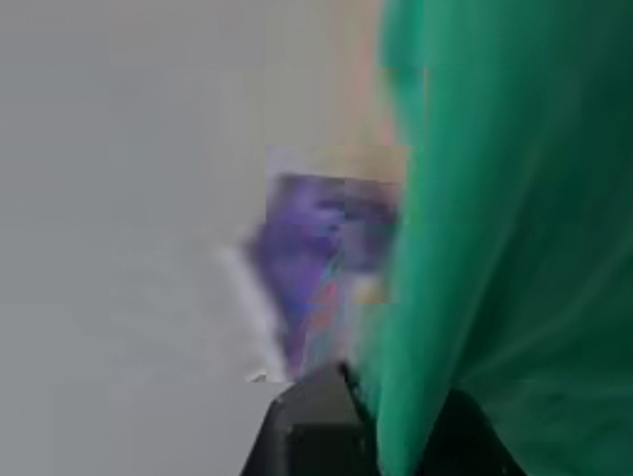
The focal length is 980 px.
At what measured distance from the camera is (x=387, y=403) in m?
0.075

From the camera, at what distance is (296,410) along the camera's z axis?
0.244ft

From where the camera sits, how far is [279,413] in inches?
2.92

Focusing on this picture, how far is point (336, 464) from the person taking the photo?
0.225 feet

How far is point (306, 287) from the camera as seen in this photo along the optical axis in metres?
0.508

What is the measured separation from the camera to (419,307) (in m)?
0.075
